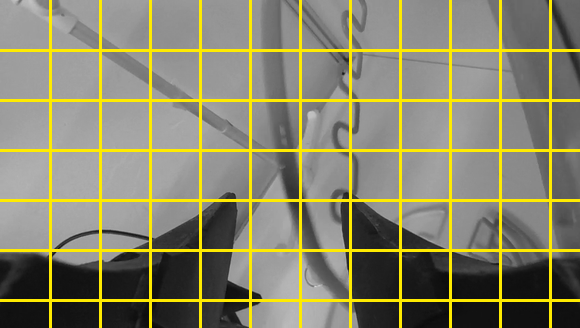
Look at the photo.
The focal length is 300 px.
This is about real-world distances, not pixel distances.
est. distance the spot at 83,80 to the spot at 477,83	73 cm
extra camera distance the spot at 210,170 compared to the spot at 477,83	23 cm
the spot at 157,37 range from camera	59 cm
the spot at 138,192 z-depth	69 cm
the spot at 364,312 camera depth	10 cm
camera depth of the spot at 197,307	8 cm
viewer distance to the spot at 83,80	55 cm
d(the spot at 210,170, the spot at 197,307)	71 cm
